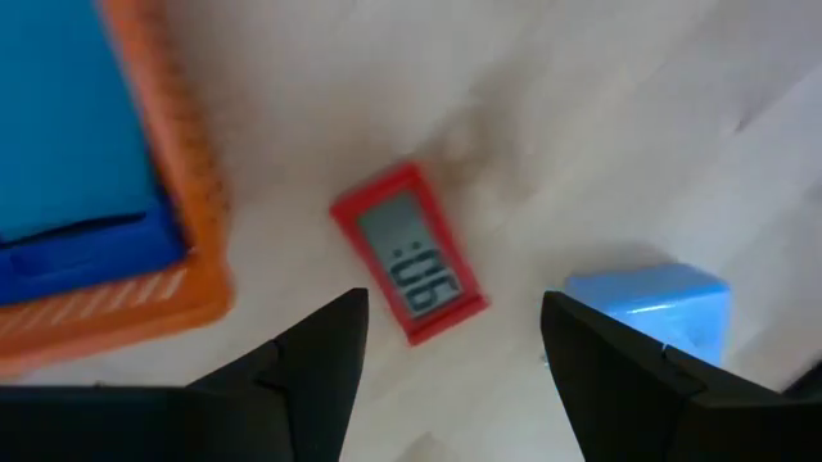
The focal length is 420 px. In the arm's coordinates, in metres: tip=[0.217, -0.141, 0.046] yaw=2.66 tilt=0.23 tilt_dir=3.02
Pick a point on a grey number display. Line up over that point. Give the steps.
Grey number display: pixel (409, 252)
Going straight down, the gripper lands at: (415, 253)
Offset right in the picture ≈ -0.002 m
Offset up in the picture ≈ 0.000 m
Picture right, in the arm's axes = (cos(yaw), sin(yaw)) = (cos(2.66), sin(2.66)) = (-0.886, 0.463)
Picture up, in the arm's axes = (-sin(yaw), cos(yaw)) = (-0.463, -0.886)
Move = offset right × picture right + offset up × picture up = -0.002 × (-0.886, 0.463) + 0.000 × (-0.463, -0.886) = (0.002, -0.001) m
Target = tip + move = (0.217, -0.141) + (0.002, -0.001) = (0.219, -0.142) m
Length of the move = √(0.002² + (-0.001)²) = 0.002 m
Lined up before moving (within 0.02 m)? 0.002 < 0.02, so yes
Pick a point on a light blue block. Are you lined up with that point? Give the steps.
Light blue block: pixel (649, 302)
Going straight down, the gripper lands at: (415, 253)
Offset right in the picture ≈ 0.092 m
Offset up in the picture ≈ -0.022 m
Picture right, in the arm's axes = (cos(yaw), sin(yaw)) = (cos(2.66), sin(2.66)) = (-0.886, 0.463)
Picture up, in the arm's axes = (-sin(yaw), cos(yaw)) = (-0.463, -0.886)
Move = offset right × picture right + offset up × picture up = 0.092 × (-0.886, 0.463) + (-0.022) × (-0.463, -0.886) = (-0.071, 0.062) m
Target = tip + move = (0.217, -0.141) + (-0.071, 0.062) = (0.146, -0.079) m
Length of the move = √((-0.071)² + 0.062²) = 0.094 m
Lined up (within 0.02 m)? 0.094 ≥ 0.02, so no
